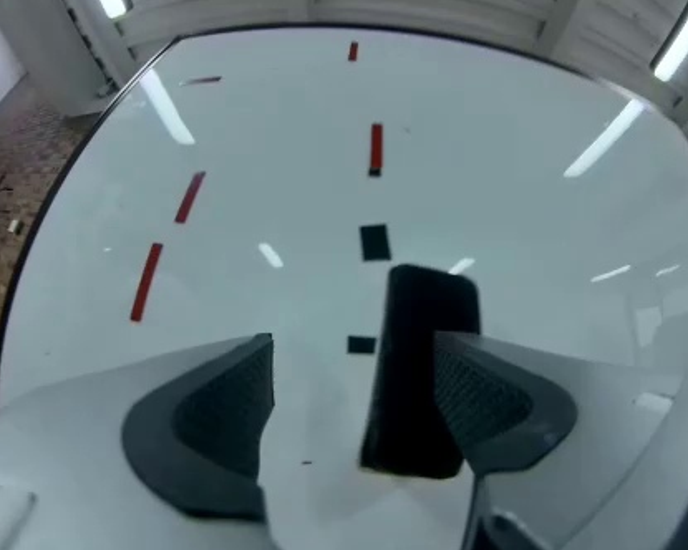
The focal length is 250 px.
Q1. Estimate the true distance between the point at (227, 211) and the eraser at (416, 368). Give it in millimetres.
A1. Approximately 176 millimetres

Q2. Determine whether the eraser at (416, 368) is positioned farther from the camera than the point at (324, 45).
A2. No

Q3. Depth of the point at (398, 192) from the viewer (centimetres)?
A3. Approximately 18.5 centimetres

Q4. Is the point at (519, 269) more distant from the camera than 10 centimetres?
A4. Yes

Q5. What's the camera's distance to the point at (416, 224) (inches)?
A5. Approximately 7.0 inches

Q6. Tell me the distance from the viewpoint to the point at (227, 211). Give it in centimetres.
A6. Approximately 18.4 centimetres

